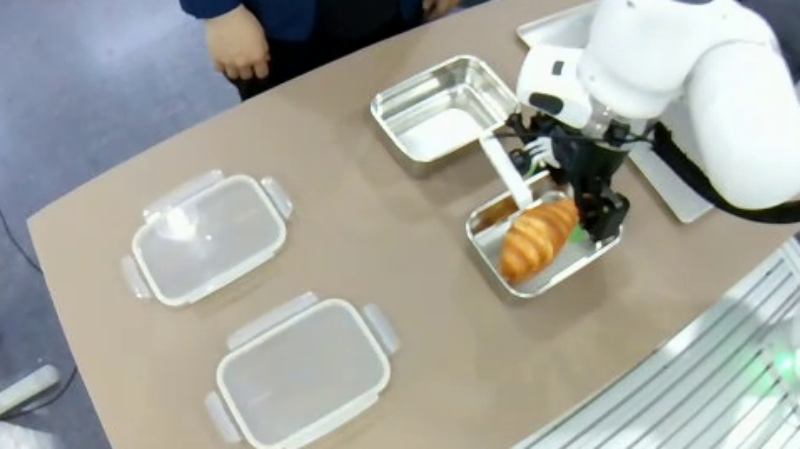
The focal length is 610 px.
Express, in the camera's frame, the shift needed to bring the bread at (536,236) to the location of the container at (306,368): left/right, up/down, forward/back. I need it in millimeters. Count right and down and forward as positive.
-251, +147, +85

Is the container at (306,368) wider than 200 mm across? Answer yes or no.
No.

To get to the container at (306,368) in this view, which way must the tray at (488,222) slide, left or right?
left

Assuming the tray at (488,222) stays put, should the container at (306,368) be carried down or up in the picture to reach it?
up

